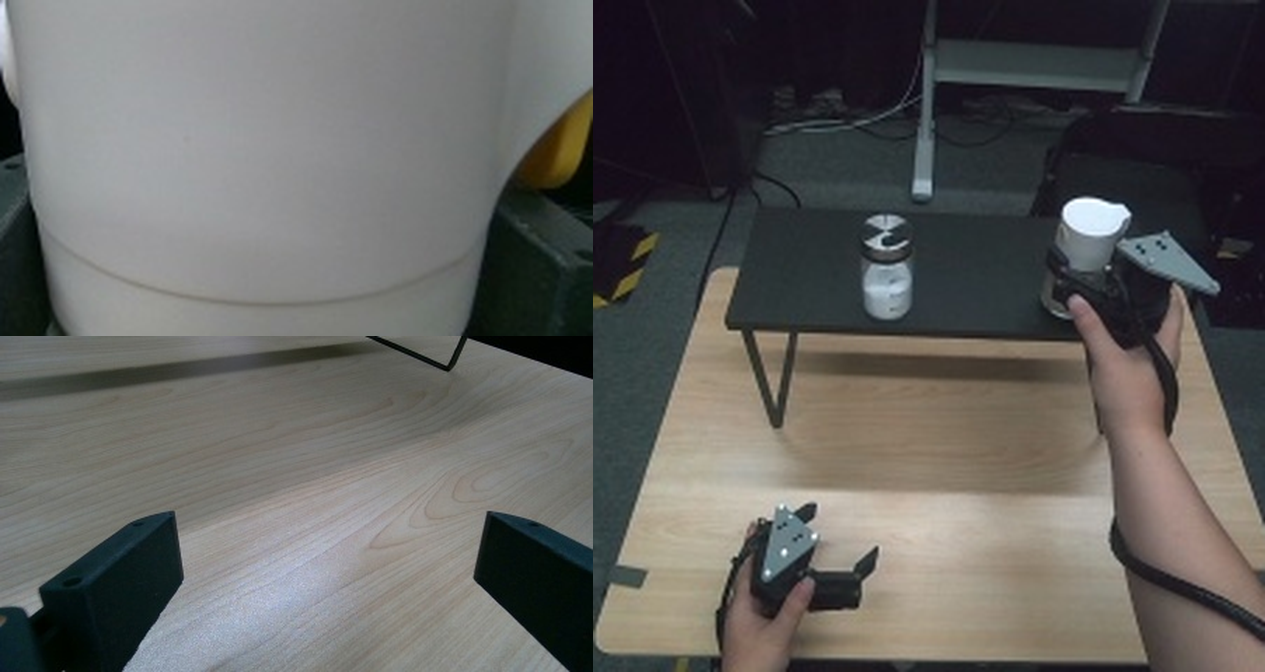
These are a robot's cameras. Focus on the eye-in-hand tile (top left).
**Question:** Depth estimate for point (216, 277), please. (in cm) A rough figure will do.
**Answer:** 6 cm.

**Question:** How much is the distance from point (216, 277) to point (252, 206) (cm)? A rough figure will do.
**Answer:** 1 cm.

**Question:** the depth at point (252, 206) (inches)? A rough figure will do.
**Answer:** 2 in.

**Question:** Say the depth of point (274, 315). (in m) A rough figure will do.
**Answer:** 0.06 m.

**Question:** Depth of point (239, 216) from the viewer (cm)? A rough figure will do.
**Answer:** 6 cm.

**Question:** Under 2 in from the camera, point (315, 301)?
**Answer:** No.

